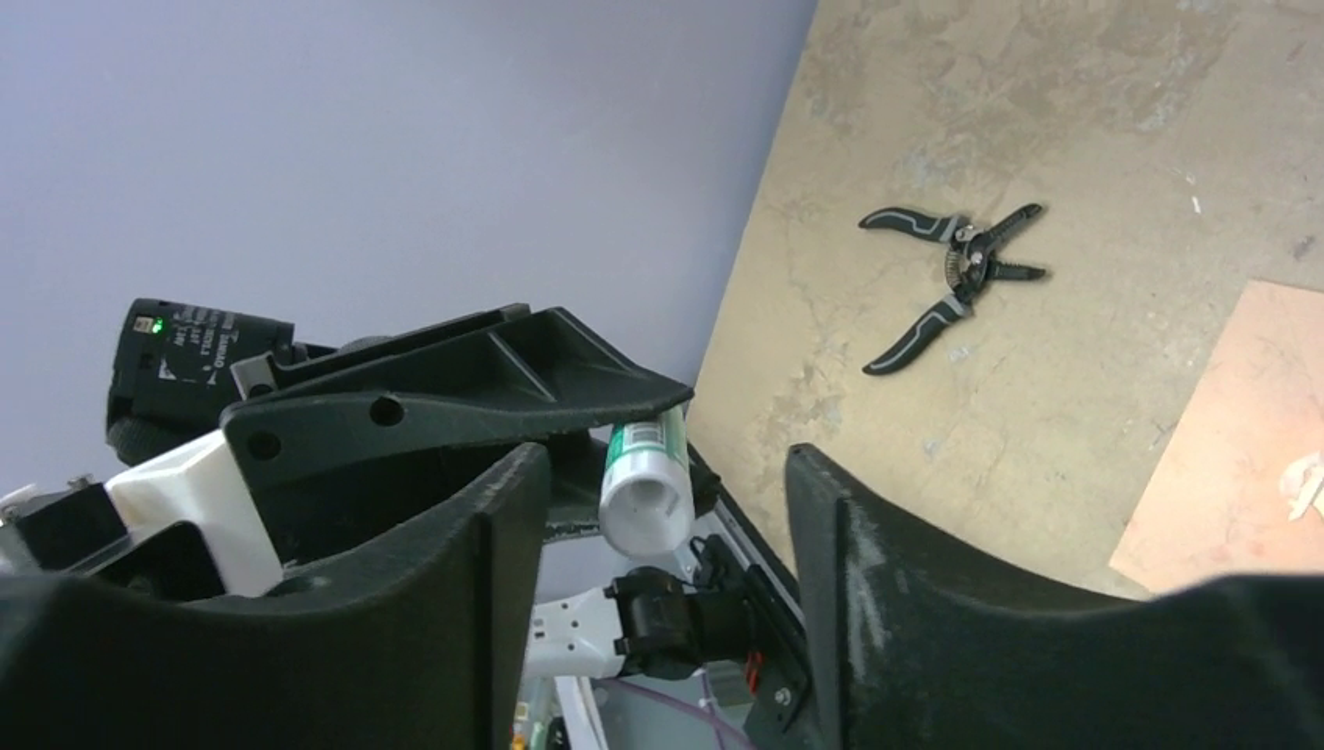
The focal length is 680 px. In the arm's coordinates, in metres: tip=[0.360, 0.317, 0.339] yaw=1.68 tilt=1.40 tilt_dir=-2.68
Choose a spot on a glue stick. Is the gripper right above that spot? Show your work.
Glue stick: at (645, 508)
Spot straight below the gripper: (665, 504)
Gap right in the image ≈ 0.002 m
Gap up in the image ≈ -0.002 m
Image right, in the arm's axes = (cos(yaw), sin(yaw)) = (cos(1.68), sin(1.68)) = (-0.109, 0.994)
Image up, in the arm's axes = (-sin(yaw), cos(yaw)) = (-0.994, -0.109)
Move = gap right × image right + gap up × image up = 0.002 × (-0.109, 0.994) + (-0.002) × (-0.994, -0.109) = (0.002, 0.002) m
New position = tip + move = (0.360, 0.317) + (0.002, 0.002) = (0.362, 0.319) m
Distance to move = √(0.002² + 0.002²) = 0.003 m
Lined up (within 0.02 m)? 0.003 < 0.02, so yes
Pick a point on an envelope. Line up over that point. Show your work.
Envelope: at (1210, 527)
Spot straight below the gripper: (665, 504)
Gap right in the image ≈ -0.040 m (measured parallel to the ground, though from here the point appears right of the landing spot)
Gap up in the image ≈ 0.022 m (measured parallel to the ground, though from here the point appears below the landing spot)
Image right, in the arm's axes = (cos(yaw), sin(yaw)) = (cos(1.68), sin(1.68)) = (-0.109, 0.994)
Image up, in the arm's axes = (-sin(yaw), cos(yaw)) = (-0.994, -0.109)
Move = gap right × image right + gap up × image up = -0.040 × (-0.109, 0.994) + 0.022 × (-0.994, -0.109) = (-0.018, -0.042) m
New position = tip + move = (0.360, 0.317) + (-0.018, -0.042) = (0.342, 0.275) m
Distance to move = √((-0.018)² + (-0.042)²) = 0.046 m
Lined up to begin with (within 0.02 m)? 0.046 ≥ 0.02, so no
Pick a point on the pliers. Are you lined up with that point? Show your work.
Pliers: at (971, 266)
Spot straight below the gripper: (665, 504)
Gap right in the image ≈ -0.129 m (measured parallel to the ground, though from here the point appears right of the landing spot)
Gap up in the image ≈ 0.209 m
Image right, in the arm's axes = (cos(yaw), sin(yaw)) = (cos(1.68), sin(1.68)) = (-0.109, 0.994)
Image up, in the arm's axes = (-sin(yaw), cos(yaw)) = (-0.994, -0.109)
Move = gap right × image right + gap up × image up = -0.129 × (-0.109, 0.994) + 0.209 × (-0.994, -0.109) = (-0.194, -0.151) m
New position = tip + move = (0.360, 0.317) + (-0.194, -0.151) = (0.166, 0.166) m
Distance to move = √((-0.194)² + (-0.151)²) = 0.246 m
Lined up (within 0.02 m)? 0.246 ≥ 0.02, so no
